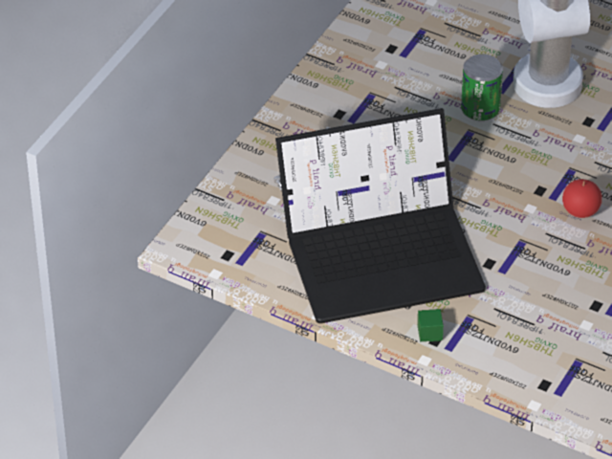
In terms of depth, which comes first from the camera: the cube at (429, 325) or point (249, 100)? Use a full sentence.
For the cube at (429, 325) versus point (249, 100), closer to the camera is the cube at (429, 325).
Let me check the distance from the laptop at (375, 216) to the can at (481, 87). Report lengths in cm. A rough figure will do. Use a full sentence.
The estimated distance from the can at (481, 87) to the laptop at (375, 216) is 34 cm.
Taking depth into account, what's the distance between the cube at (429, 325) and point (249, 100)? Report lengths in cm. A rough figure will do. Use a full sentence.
A straight line from the cube at (429, 325) to point (249, 100) would be 105 cm long.
